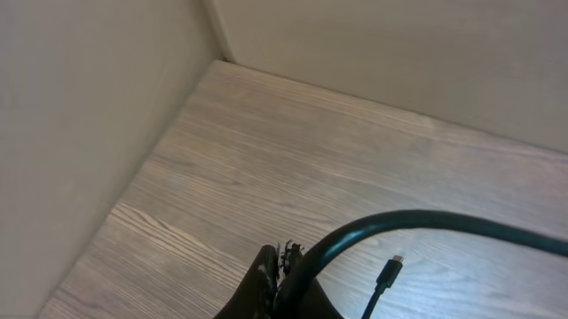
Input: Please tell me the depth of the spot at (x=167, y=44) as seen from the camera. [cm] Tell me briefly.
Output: In this image, the depth of the spot at (x=167, y=44) is roughly 56.9 cm.
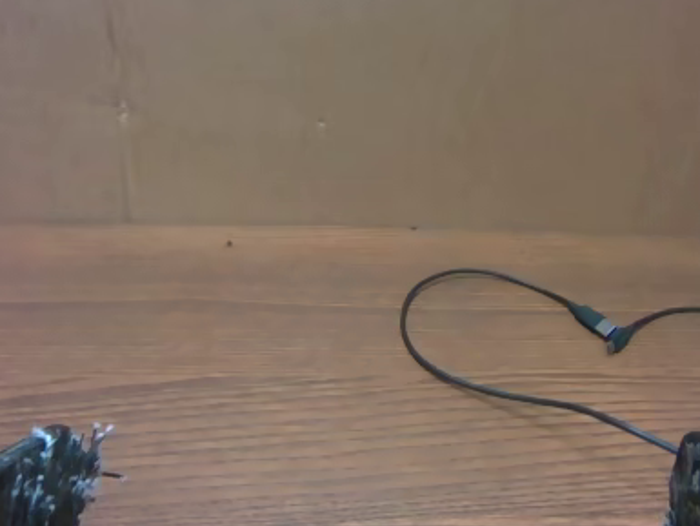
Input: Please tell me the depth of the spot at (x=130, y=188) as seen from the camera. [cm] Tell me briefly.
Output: In this image, the depth of the spot at (x=130, y=188) is roughly 61.5 cm.
